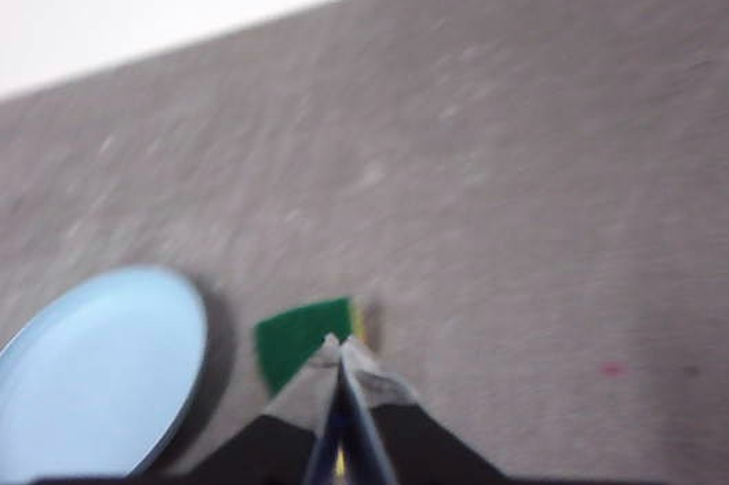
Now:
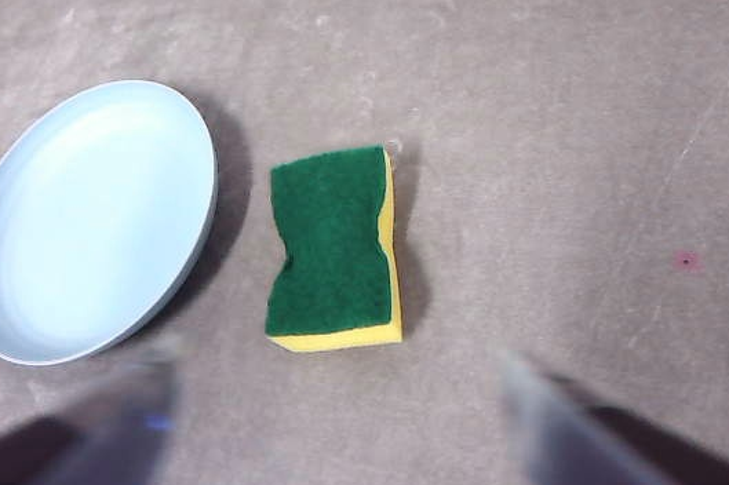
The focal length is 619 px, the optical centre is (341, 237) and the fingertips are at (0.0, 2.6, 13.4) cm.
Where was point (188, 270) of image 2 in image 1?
[179, 422]
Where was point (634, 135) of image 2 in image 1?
[551, 277]
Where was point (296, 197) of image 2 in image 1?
[277, 346]
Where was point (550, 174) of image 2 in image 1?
[489, 312]
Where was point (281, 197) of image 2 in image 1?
[264, 348]
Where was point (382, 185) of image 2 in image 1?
[351, 326]
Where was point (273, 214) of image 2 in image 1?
[257, 365]
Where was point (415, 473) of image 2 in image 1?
out of view
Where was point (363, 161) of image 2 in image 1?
[333, 310]
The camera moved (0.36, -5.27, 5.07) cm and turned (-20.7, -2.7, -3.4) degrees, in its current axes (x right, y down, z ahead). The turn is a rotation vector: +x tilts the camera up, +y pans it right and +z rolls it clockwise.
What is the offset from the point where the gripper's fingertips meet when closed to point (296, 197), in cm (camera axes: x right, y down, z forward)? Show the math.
Match in image 1: (277, 346)
Lens distortion: small
Corrected for the turn = (277, 346) rotated by (20.7, 2.7, 3.4) degrees = (307, 117)
Parallax in y = 117 − 197 = -80 px
Pixels from centre = 117 − 237 = -120 px
Depth = (focal length × move down − pixels from centre × move ahead) ÷ parallax = (619 × (-5.27) − (-120) × 5.07) ÷ (-80) = (-3262.13 − (-608.4)) ÷ (-80) = -2653.73 ÷ (-80) = 33.2 cm
Right of the camera = (x − centre x) × depth ÷ focal length = (296 − 341) × 33.2 ÷ 619 = -2.4 cm
Down from the camera = (y − centre y) × depth ÷ focal length = (197 − 237) × 33.2 ÷ 619 = -2.1 cm
Offset = (right, down, depth) − fingertips = (-2.4, -2.1, 33.2) − (0.0, 2.6, 13.4) = (-2.4, -4.7, 19.8) cm
Would closing now pinch that exact spot? no
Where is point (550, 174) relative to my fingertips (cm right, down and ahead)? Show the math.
Match in image 1: (489, 312)
Lens distortion: small
Corrected for the turn = (489, 312) rotated by (20.7, 2.7, 3.4) degrees = (526, 95)
Parallax in y = 95 − 174 = -79 px
Pixels from centre = 95 − 237 = -142 px
Depth = (focal length × move down − pixels from centre × move ahead) ÷ parallax = (619 × (-5.27) − (-142) × 5.07) ÷ (-79) = (-3262.13 − (-719.94)) ÷ (-79) = -2542.19 ÷ (-79) = 32.2 cm
Right of the camera = (x − centre x) × depth ÷ focal length = (550 − 341) × 32.2 ÷ 619 = 10.9 cm
Down from the camera = (y − centre y) × depth ÷ focal length = (174 − 237) × 32.2 ÷ 619 = -3.3 cm
Offset = (right, down, depth) − fingertips = (10.9, -3.3, 32.2) − (0.0, 2.6, 13.4) = (10.9, -5.9, 18.8) cm
Would closing now pinch that exact spot? no
